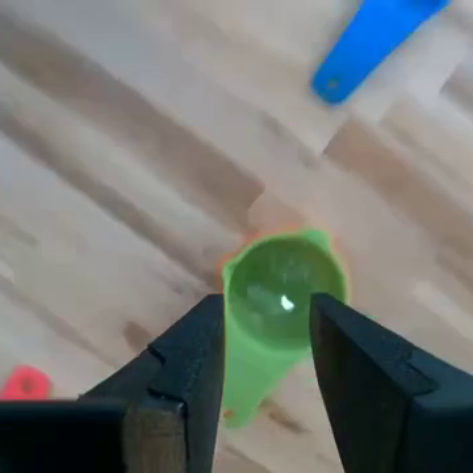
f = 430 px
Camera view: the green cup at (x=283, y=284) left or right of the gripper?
I'm going with right.
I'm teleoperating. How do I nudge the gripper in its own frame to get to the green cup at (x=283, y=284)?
Shift 2.5 cm to the right, 7.7 cm down and 16.7 cm forward.
